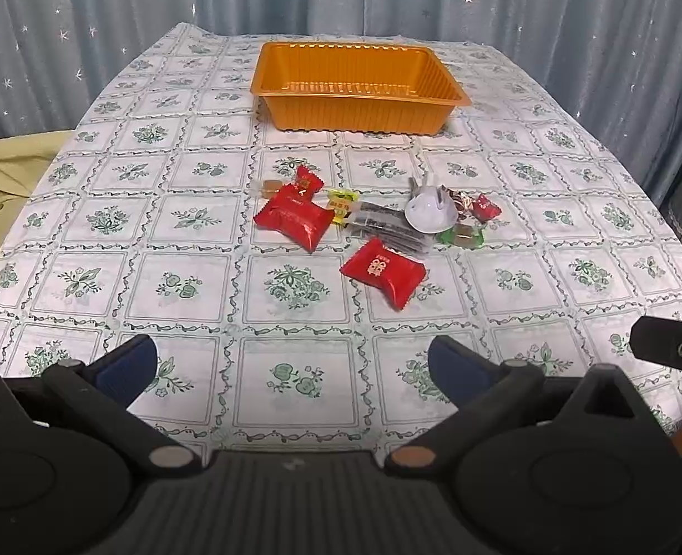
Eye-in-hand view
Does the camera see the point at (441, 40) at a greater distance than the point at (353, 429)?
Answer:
Yes.
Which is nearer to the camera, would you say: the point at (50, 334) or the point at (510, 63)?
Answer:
The point at (50, 334).
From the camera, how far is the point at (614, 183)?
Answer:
About 49.4 centimetres.
